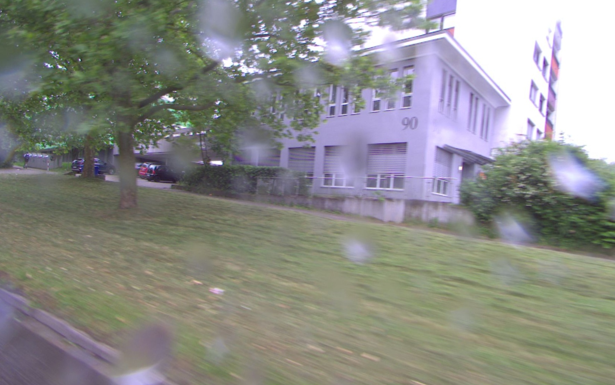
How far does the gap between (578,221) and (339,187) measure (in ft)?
36.7

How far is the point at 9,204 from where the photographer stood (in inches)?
460

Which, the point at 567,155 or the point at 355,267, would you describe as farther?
the point at 567,155

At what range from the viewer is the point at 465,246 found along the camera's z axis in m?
9.13

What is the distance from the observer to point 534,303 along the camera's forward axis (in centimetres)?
481

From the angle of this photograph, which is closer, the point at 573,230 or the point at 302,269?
the point at 302,269

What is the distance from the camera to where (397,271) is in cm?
610

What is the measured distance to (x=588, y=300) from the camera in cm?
521

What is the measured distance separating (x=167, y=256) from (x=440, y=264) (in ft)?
16.0

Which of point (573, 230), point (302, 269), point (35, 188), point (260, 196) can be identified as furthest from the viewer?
point (260, 196)

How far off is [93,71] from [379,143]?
15.2 meters

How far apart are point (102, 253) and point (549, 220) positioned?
13647 mm

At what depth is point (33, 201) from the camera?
1287 centimetres

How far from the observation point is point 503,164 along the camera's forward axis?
1404 centimetres

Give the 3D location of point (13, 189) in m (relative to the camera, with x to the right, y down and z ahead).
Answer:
(-12.18, -0.11, 15.86)

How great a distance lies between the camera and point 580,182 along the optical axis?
12022mm

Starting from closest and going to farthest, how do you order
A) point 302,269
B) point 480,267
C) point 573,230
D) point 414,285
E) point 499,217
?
1. point 414,285
2. point 302,269
3. point 480,267
4. point 573,230
5. point 499,217

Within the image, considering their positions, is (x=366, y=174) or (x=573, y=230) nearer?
(x=573, y=230)

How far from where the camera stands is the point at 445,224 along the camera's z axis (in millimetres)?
14893

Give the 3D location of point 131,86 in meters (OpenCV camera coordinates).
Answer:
(-3.08, -1.79, 6.72)

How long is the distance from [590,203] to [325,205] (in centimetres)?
1076

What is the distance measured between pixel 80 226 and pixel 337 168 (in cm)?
1393

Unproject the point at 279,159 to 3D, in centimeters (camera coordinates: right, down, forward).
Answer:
(-179, -201, 2397)
